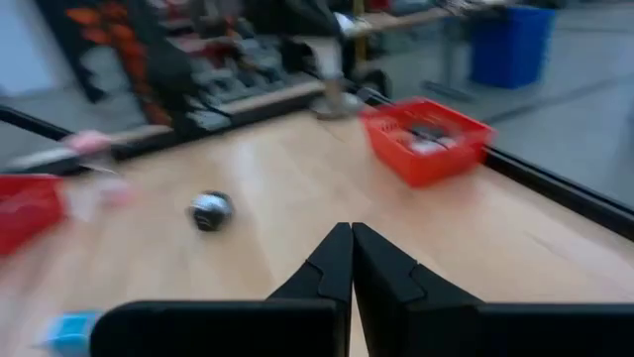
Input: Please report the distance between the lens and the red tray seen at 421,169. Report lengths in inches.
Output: around 14.8 inches
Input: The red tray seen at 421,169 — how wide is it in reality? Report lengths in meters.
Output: around 0.130 meters
